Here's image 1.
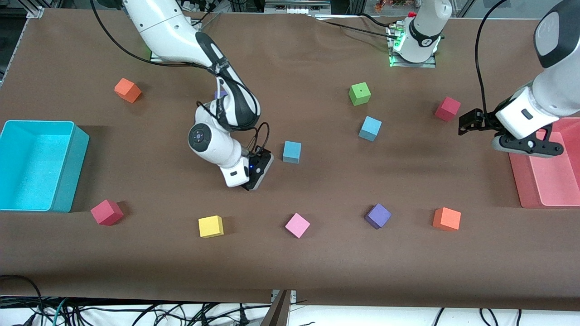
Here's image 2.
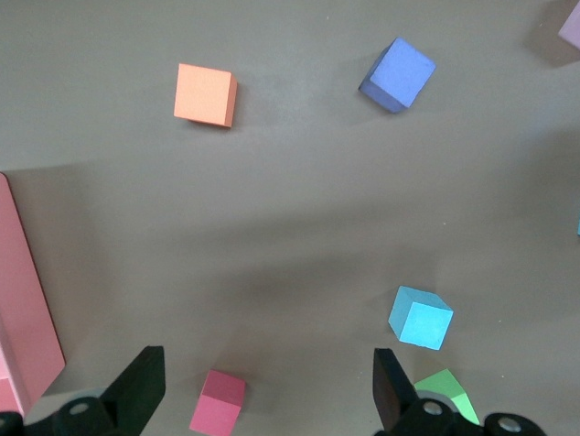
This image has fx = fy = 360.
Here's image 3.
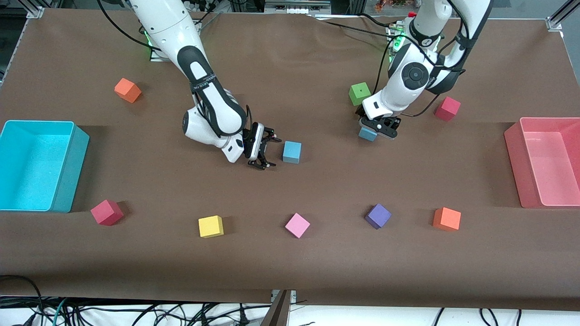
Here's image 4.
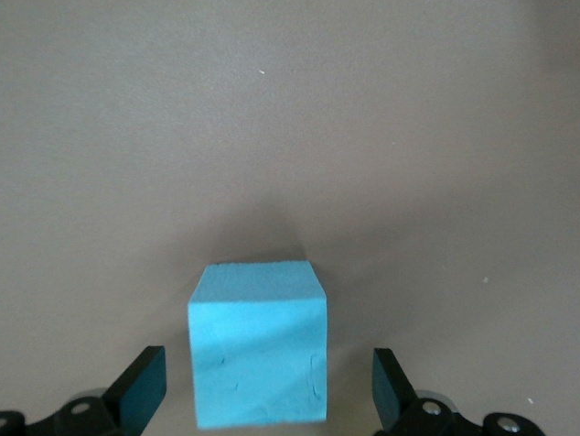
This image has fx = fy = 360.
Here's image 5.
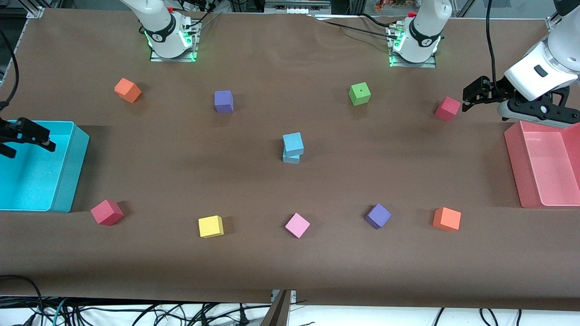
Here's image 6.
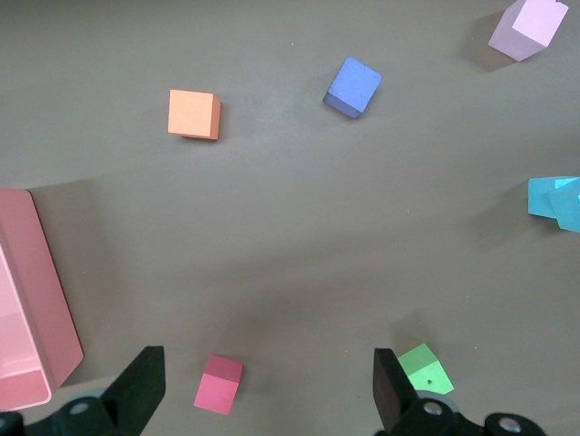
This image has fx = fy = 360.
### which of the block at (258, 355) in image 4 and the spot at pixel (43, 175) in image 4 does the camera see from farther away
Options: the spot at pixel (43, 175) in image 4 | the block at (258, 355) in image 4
the spot at pixel (43, 175) in image 4

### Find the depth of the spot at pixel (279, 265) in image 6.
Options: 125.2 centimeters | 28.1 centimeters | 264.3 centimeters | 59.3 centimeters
59.3 centimeters

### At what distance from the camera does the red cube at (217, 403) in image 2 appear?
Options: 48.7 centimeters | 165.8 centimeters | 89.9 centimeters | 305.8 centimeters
48.7 centimeters

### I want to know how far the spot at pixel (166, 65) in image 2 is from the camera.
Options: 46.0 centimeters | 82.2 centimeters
46.0 centimeters

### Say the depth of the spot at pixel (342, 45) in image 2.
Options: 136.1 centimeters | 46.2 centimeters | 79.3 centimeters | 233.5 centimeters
46.2 centimeters

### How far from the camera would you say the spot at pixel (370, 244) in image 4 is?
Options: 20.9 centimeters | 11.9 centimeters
20.9 centimeters

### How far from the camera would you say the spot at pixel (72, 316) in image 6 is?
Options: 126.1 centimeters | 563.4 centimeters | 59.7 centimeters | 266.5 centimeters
59.7 centimeters

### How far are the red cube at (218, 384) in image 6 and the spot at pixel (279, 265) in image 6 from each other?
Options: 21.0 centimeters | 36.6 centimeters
21.0 centimeters

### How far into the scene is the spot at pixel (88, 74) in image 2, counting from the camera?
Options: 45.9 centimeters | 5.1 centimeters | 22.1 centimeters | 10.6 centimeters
45.9 centimeters

